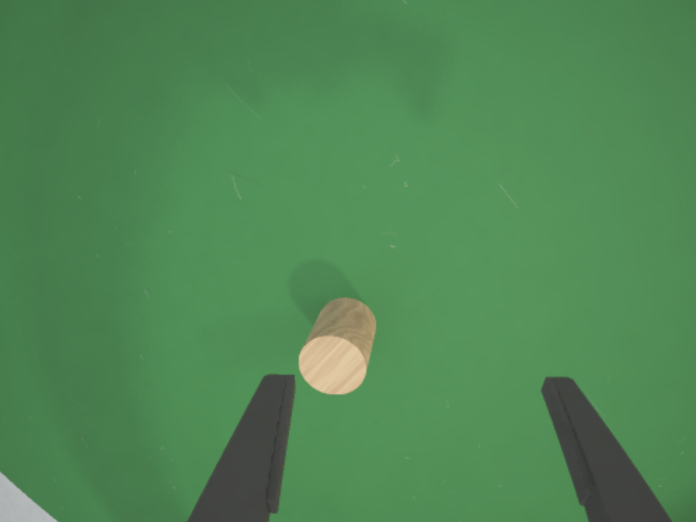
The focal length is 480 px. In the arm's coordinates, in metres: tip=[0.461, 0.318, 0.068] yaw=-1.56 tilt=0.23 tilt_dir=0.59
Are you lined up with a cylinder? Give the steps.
Cylinder: at (338, 347)
Going straight down, the gripper lands at: (426, 242)
Error right in the image ≈ -0.039 m
Error up in the image ≈ -0.042 m
Image right, in the arm's axes = (cos(yaw), sin(yaw)) = (cos(-1.56), sin(-1.56)) = (0.011, -1.000)
Image up, in the arm's axes = (-sin(yaw), cos(yaw)) = (1.000, 0.011)
Move = error right * image right + error up * image up = -0.039 * (0.011, -1.000) + (-0.042) * (1.000, 0.011) = (-0.042, 0.039) m
New position = tip + move = (0.461, 0.318) + (-0.042, 0.039) = (0.419, 0.357) m
Distance to move = sqrt((-0.042)^2 + 0.039^2) = 0.057 m
Lined up (within 0.02 m)? 0.057 >= 0.02, so no
